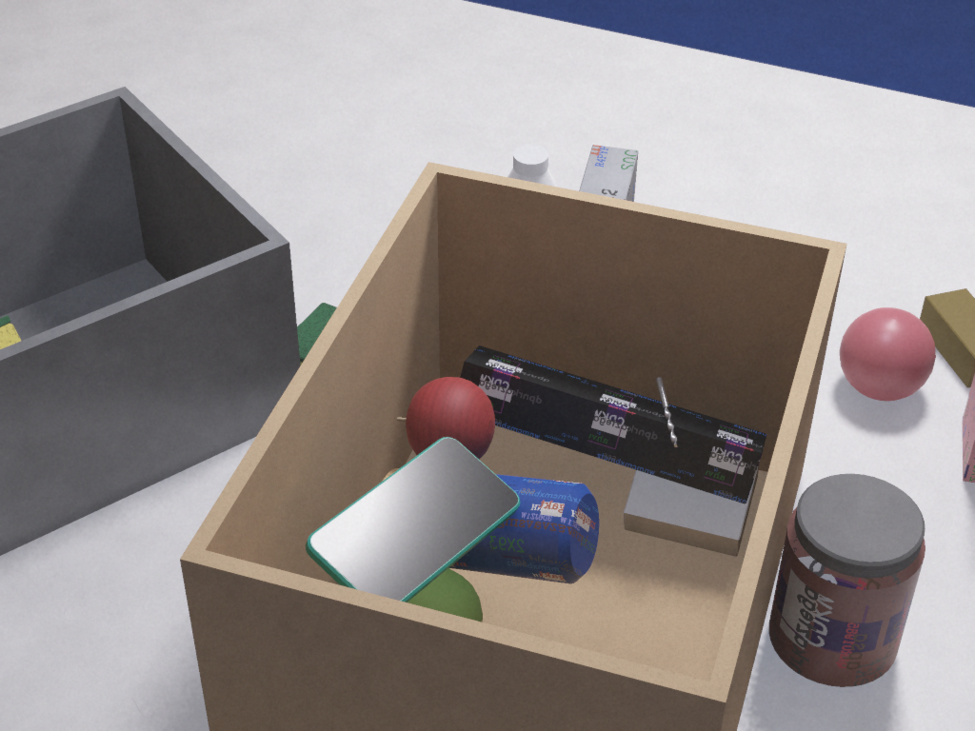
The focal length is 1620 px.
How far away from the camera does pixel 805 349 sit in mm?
1012

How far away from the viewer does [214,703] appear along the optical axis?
95.8cm

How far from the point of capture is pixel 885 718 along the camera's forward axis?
1.070m

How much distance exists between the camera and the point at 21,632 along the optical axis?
111.7 cm

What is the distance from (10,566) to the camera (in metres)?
1.162

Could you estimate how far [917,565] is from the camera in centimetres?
103.0

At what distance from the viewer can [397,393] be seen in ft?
3.862

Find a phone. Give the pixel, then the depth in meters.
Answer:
(413,523), 0.993 meters

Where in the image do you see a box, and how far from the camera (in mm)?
(617, 424), 1138 mm

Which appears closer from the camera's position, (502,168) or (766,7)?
(502,168)

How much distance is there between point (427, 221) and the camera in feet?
3.798

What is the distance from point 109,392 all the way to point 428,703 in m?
0.386

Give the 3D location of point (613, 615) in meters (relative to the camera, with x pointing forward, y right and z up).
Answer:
(1.130, 0.088, -0.174)

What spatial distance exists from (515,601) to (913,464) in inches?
13.35

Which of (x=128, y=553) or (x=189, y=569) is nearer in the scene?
(x=189, y=569)

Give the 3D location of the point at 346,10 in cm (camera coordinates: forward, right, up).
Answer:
(176.6, -15.4, 38.6)

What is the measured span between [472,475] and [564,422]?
133 millimetres

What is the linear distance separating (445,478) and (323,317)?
0.336 metres

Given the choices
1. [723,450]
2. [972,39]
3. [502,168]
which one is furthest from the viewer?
[972,39]
